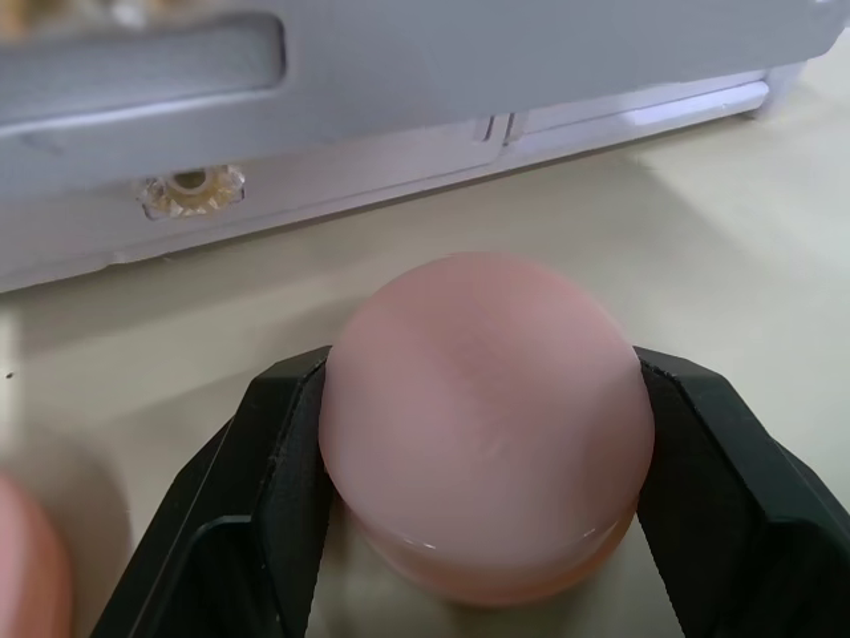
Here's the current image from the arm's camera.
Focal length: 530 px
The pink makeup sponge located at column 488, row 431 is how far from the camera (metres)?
I'd say 0.079m.
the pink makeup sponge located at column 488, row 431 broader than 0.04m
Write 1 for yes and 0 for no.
1
